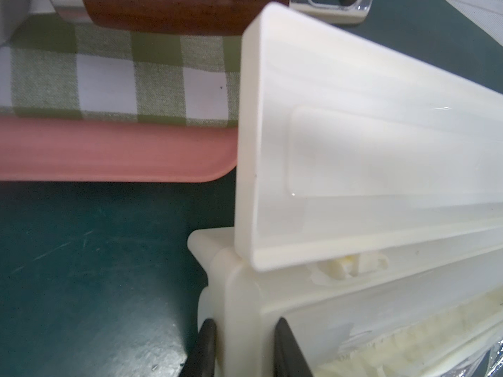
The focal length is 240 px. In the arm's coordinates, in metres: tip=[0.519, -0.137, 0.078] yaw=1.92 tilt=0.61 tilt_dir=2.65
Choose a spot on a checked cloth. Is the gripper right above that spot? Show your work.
Checked cloth: pixel (92, 80)
Spot straight below the gripper: (245, 337)
Offset right in the picture ≈ -0.052 m
Offset up in the picture ≈ 0.102 m
Picture right, in the arm's axes = (cos(yaw), sin(yaw)) = (cos(1.92), sin(1.92)) = (-0.342, 0.940)
Picture up, in the arm's axes = (-sin(yaw), cos(yaw)) = (-0.940, -0.342)
Move = offset right × picture right + offset up × picture up = -0.052 × (-0.342, 0.940) + 0.102 × (-0.940, -0.342) = (-0.078, -0.084) m
New position = tip + move = (0.519, -0.137) + (-0.078, -0.084) = (0.441, -0.221) m
Length of the move = √((-0.078)² + (-0.084)²) = 0.115 m
Lined up (within 0.02 m)? 0.115 ≥ 0.02, so no
